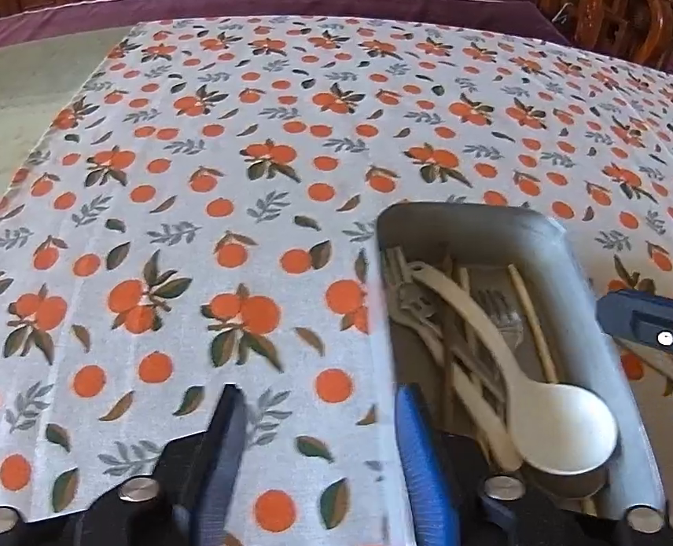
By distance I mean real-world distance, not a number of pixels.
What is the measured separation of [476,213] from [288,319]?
0.131 m

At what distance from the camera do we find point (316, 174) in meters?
0.379

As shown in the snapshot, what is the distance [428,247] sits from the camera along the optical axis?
30.4 cm

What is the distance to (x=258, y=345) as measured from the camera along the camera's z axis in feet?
0.895

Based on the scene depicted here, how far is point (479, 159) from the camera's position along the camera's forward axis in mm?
411

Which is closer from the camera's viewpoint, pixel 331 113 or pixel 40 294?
pixel 40 294

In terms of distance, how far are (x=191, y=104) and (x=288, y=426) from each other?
13.52 inches

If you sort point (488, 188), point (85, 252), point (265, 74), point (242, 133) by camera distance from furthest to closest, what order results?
point (265, 74)
point (242, 133)
point (488, 188)
point (85, 252)

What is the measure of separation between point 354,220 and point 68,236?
0.214m

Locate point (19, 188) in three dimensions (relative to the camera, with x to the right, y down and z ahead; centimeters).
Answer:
(-27.9, -7.6, 35.5)

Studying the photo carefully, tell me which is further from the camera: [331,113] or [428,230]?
[331,113]

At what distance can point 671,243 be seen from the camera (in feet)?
1.184

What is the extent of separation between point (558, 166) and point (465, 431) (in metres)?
0.295

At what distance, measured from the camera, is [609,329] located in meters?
0.186

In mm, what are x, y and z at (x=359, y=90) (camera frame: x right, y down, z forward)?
(25, -190, 480)

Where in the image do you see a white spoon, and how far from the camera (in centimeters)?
(560, 426), 22.1 centimeters

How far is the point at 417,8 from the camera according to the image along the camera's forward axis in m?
1.015

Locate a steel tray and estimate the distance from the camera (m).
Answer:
(474, 214), 0.286 m

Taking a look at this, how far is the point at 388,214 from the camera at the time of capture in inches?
10.85
